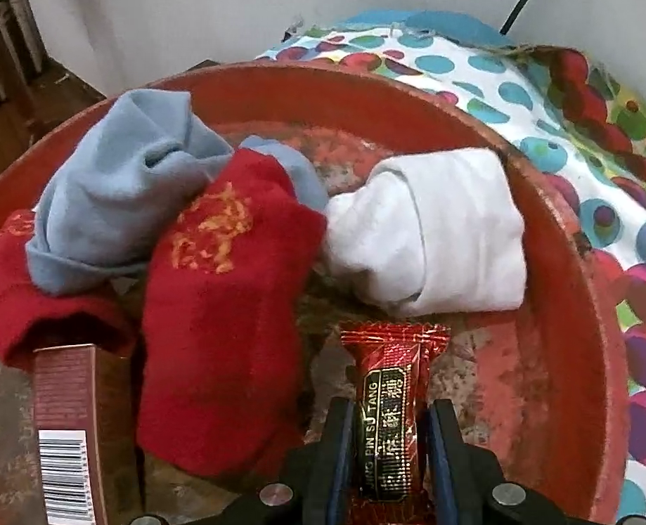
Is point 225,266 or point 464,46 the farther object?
point 464,46

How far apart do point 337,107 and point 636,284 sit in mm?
183

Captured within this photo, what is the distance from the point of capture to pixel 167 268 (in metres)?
0.121

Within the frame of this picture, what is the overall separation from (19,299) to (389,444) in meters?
0.131

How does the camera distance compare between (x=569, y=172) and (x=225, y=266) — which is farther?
(x=569, y=172)

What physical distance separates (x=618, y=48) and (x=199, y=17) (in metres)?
0.601

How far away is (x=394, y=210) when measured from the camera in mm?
133

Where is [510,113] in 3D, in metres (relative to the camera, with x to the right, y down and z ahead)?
(0.099, -0.084, 0.210)

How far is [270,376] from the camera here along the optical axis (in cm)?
11.3

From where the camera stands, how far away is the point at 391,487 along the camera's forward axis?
0.094 metres

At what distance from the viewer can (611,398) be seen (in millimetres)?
101

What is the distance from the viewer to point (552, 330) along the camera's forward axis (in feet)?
0.471

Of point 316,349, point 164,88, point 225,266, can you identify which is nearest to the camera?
point 225,266

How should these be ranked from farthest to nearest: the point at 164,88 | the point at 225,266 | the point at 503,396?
the point at 164,88
the point at 503,396
the point at 225,266

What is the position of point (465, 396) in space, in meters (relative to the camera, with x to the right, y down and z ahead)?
(0.051, 0.049, 0.145)

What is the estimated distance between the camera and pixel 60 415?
11.6cm

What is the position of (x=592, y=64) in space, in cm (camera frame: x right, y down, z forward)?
(17.3, -14.0, 22.7)

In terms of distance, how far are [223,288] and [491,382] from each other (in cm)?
10.3

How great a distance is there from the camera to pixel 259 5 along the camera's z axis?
18.99 inches

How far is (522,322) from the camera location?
0.517 feet

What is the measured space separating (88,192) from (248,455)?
9.2 cm

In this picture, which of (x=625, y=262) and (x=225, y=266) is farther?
(x=625, y=262)

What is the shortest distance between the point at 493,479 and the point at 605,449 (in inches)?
1.84
